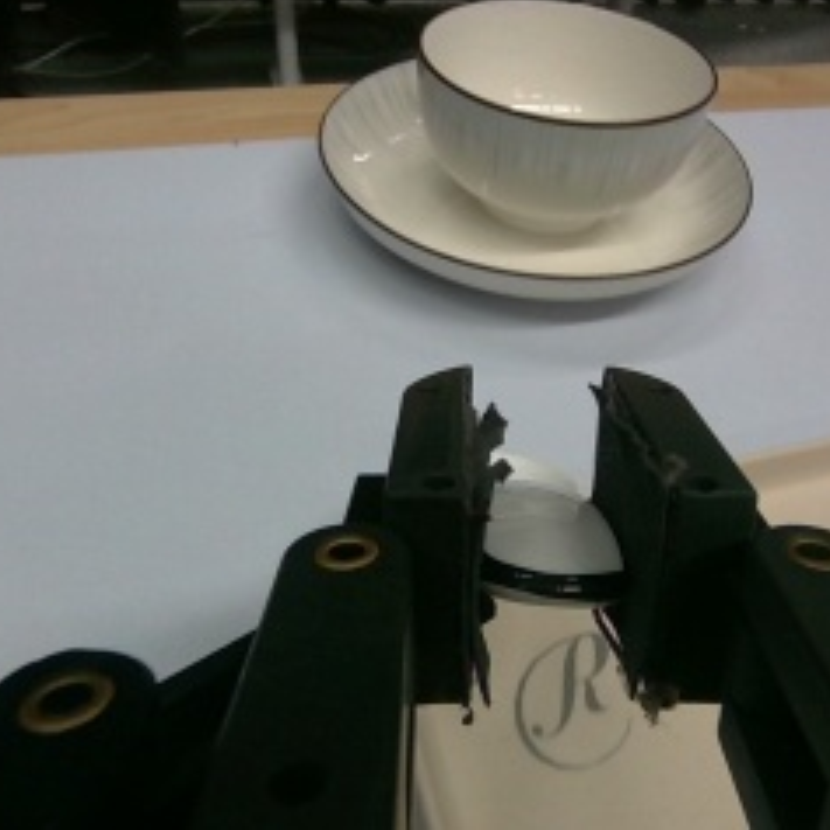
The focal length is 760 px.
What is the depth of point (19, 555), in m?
0.21
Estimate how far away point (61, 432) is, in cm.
23.7
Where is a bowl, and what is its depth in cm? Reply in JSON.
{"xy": [565, 92], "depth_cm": 33.4}
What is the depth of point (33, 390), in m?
0.25
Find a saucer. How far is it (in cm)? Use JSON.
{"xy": [422, 208], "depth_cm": 32.2}
